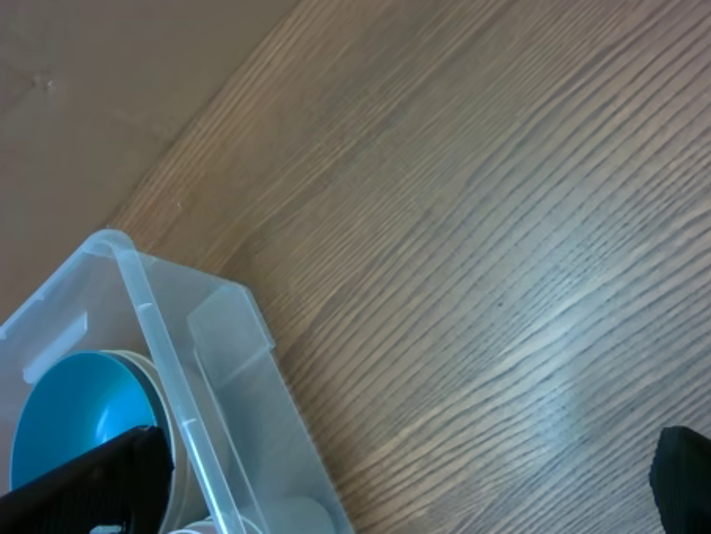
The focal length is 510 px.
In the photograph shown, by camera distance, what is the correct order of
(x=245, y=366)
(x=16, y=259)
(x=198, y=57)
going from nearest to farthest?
(x=245, y=366) < (x=198, y=57) < (x=16, y=259)

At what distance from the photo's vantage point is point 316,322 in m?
0.425

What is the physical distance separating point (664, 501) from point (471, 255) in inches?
11.26

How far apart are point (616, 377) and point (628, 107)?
179 millimetres

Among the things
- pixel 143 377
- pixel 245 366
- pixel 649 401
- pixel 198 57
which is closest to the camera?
pixel 649 401

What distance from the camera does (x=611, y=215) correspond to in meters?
0.321

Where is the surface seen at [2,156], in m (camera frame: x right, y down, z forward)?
(-0.306, -0.096, 0.471)

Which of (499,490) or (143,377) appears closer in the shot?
(499,490)

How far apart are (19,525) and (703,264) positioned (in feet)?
1.116

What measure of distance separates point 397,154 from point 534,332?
17.6 centimetres

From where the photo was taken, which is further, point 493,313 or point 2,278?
point 2,278

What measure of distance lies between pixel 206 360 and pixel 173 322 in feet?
0.417

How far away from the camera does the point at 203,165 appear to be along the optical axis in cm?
51.8

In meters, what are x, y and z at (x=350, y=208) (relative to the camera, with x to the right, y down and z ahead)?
(-0.003, -0.049, 0.424)

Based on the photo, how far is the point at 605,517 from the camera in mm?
298

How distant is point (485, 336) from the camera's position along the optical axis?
1.155ft

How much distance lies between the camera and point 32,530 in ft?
0.219

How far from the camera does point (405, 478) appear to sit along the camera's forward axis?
367mm

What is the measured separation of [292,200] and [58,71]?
0.213 metres

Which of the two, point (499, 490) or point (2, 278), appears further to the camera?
point (2, 278)

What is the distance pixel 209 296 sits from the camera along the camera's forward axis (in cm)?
45.5

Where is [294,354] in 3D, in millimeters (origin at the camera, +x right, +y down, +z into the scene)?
(-50, 73, 431)

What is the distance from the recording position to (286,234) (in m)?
0.454
